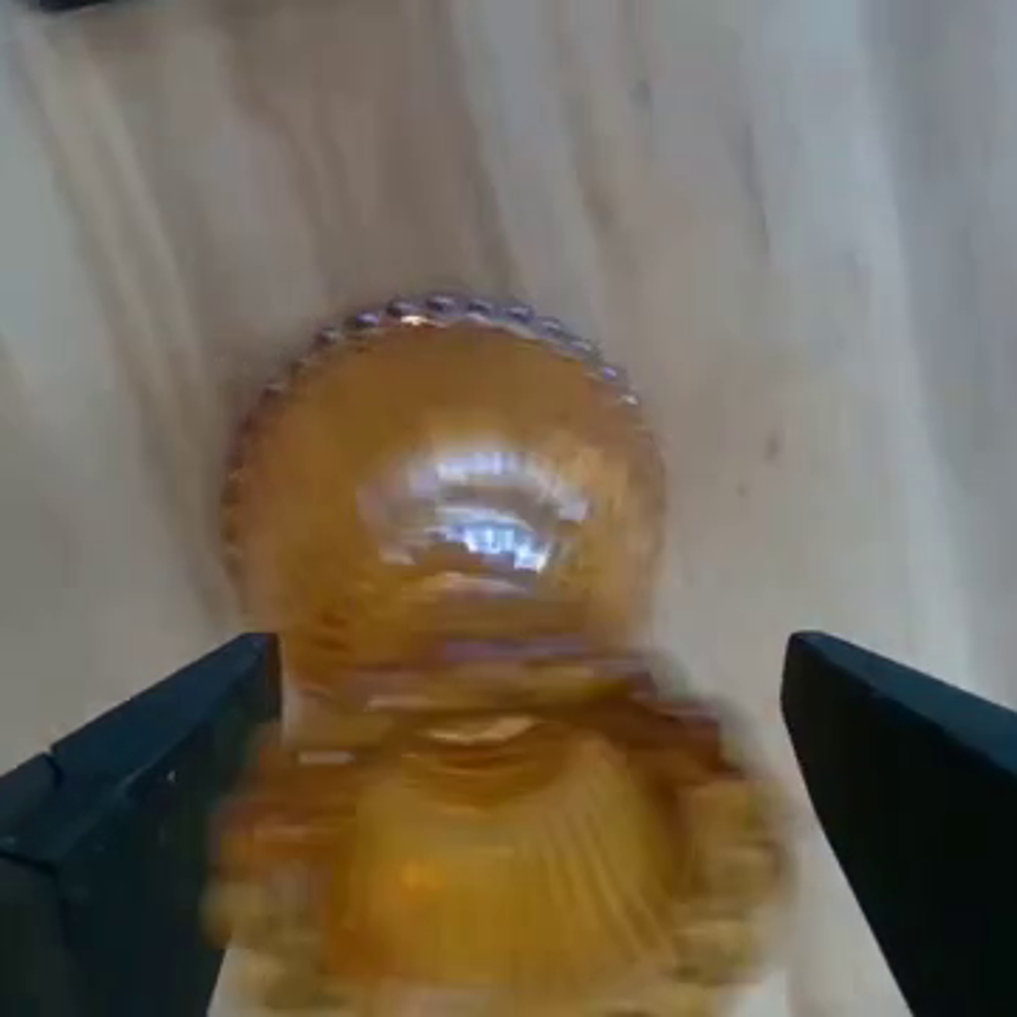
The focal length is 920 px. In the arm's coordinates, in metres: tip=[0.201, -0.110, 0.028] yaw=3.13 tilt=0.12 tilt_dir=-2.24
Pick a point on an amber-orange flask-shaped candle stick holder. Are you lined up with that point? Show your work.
Amber-orange flask-shaped candle stick holder: pixel (498, 848)
Spot straight below the gripper: (551, 666)
Gap right in the image ≈ -0.009 m
Gap up in the image ≈ -0.008 m
Image right, in the arm's axes = (cos(yaw), sin(yaw)) = (cos(3.13), sin(3.13)) = (-1.000, 0.012)
Image up, in the arm's axes = (-sin(yaw), cos(yaw)) = (-0.012, -1.000)
Move = gap right * image right + gap up * image up = -0.009 * (-1.000, 0.012) + (-0.008) * (-0.012, -1.000) = (0.009, 0.008) m
Goal = tip + move = (0.201, -0.110) + (0.009, 0.008) = (0.210, -0.102) m
Length of the move = sqrt(0.009^2 + 0.008^2) = 0.012 m
Lined up (within 0.02 m)? 0.012 < 0.02, so yes
